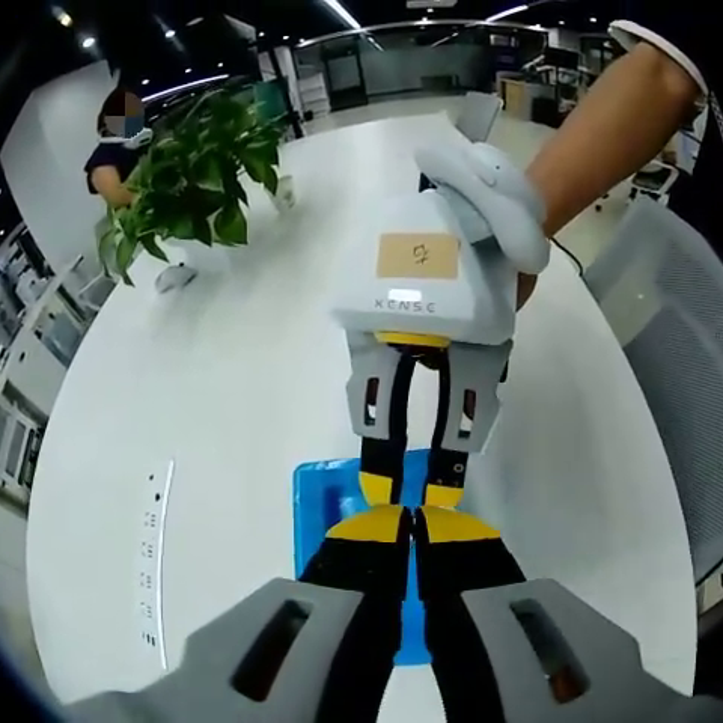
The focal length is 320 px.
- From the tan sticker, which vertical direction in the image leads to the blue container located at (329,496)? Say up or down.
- down
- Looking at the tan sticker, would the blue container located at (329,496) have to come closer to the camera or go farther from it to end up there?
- closer
